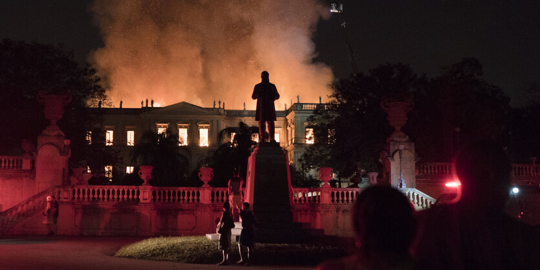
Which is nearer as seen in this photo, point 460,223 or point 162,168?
point 460,223

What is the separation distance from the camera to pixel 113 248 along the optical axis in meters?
17.2

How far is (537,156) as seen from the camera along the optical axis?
140 ft

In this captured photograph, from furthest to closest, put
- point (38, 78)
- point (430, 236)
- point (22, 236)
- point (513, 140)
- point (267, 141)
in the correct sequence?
point (513, 140) → point (38, 78) → point (22, 236) → point (267, 141) → point (430, 236)

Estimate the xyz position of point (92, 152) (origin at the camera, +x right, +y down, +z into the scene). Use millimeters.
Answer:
(-11613, 1144, 36188)

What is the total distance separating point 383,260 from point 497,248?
0.72m

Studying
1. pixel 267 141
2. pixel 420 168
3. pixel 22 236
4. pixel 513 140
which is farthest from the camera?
pixel 513 140

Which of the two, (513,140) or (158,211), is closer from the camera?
(158,211)

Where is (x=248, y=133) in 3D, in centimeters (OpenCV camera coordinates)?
(-154, -9, 3994)

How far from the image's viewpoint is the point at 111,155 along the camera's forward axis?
1476 inches

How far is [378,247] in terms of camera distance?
93.9 inches

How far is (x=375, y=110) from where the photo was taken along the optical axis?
3697 cm

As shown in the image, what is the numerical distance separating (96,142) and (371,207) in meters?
36.6

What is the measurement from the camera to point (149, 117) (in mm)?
79500

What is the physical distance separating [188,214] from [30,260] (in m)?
10.4

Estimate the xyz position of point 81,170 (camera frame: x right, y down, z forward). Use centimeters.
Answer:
(-911, 172, 2672)

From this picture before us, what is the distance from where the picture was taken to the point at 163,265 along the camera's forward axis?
13.1m

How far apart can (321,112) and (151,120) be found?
40.8 metres

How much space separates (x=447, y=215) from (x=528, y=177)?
30905 millimetres

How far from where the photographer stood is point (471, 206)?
9.25 ft

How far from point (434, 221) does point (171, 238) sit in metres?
15.5

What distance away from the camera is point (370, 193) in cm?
237
